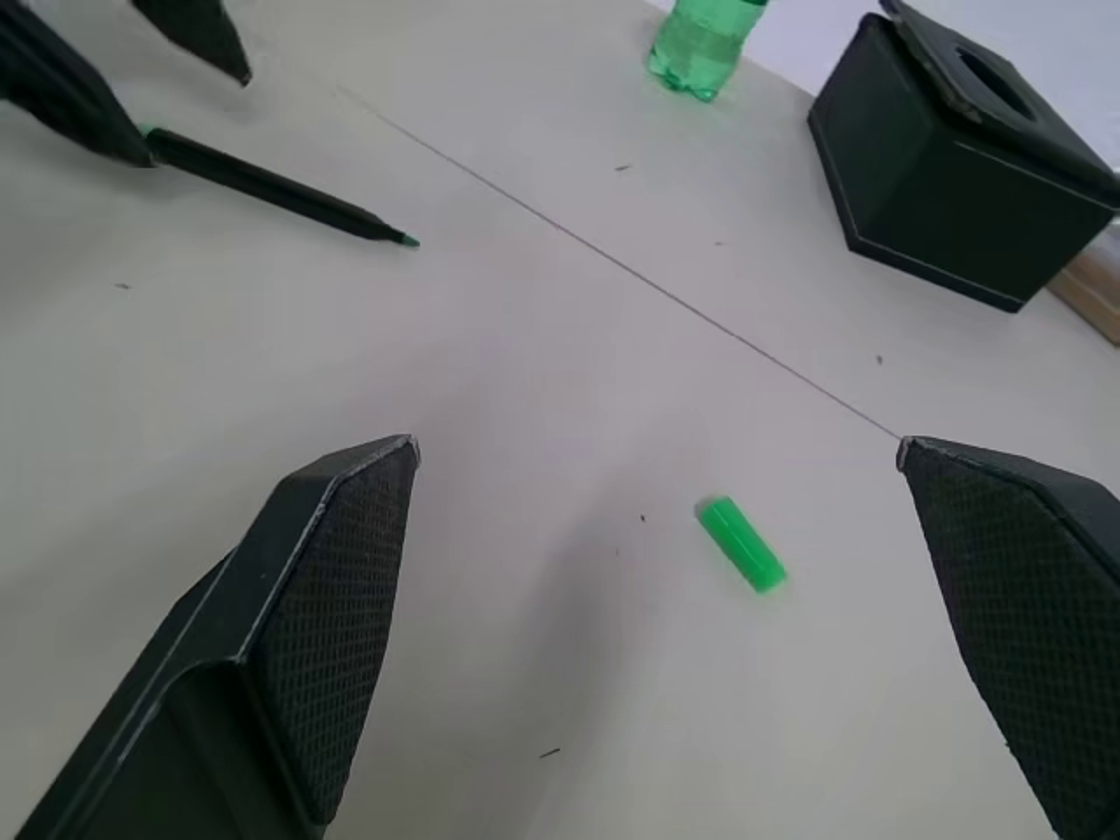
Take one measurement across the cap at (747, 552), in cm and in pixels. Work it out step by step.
Physical size ≈ 3.4 cm
Edges: (706, 499), (775, 587)
Size in pixels = √((775 - 706)² + (587 - 499)²) = 112 px
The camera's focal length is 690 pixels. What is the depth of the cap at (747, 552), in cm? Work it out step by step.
Distance = focal length · physical size / size in pixels = 690 · 3.4 / 112 = 20.9 cm
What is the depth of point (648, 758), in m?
0.173
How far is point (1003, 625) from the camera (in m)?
0.076
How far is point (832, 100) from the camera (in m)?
0.523
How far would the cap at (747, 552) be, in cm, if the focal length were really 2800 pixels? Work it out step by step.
Distance = focal length · physical size / size in pixels = 2800 · 3.4 / 112 = 85.0 cm
